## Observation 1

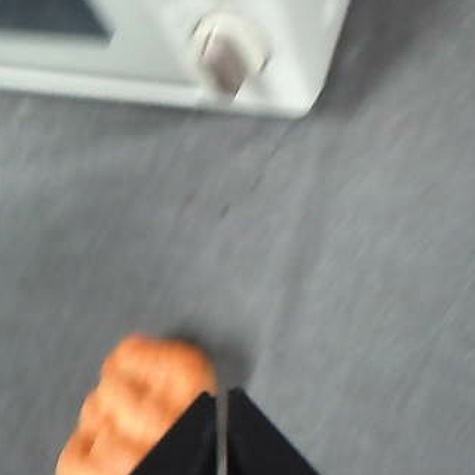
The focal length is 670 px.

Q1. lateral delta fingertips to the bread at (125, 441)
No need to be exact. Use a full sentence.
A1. Centering the tool tip on the bread at (125, 441) calls for a sideways translation of 4 cm left.

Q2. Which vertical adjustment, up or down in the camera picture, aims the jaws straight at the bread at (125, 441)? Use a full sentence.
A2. To line up on the bread at (125, 441), the camera view shows the gripper should go down.

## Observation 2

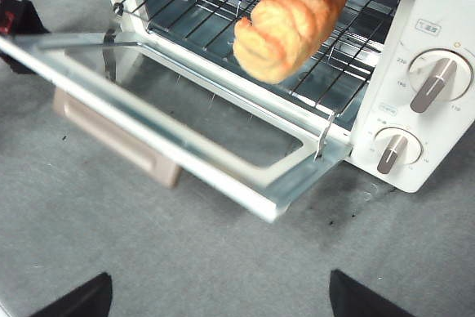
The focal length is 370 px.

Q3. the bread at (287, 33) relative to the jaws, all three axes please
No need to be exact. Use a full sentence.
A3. Your fingertips get to the bread at (287, 33) if you move the hand 5 cm right, 9 cm up and 20 cm forward.

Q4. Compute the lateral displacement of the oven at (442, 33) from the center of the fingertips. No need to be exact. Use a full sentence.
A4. Centering the tool tip on the oven at (442, 33) calls for a sideways translation of 12 cm right.

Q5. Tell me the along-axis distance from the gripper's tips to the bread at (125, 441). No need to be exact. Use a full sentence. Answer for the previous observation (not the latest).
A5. For the fingertips to be even with the bread at (125, 441), the arm must advance 14 cm.

